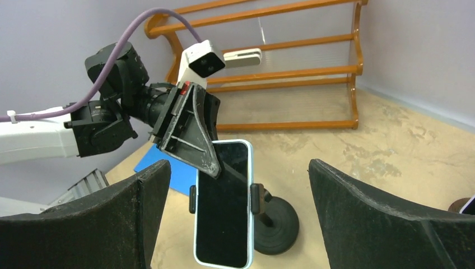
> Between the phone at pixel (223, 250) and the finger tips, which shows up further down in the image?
The phone at pixel (223, 250).
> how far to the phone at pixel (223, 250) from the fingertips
0.172 m.
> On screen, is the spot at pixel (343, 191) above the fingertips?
No.
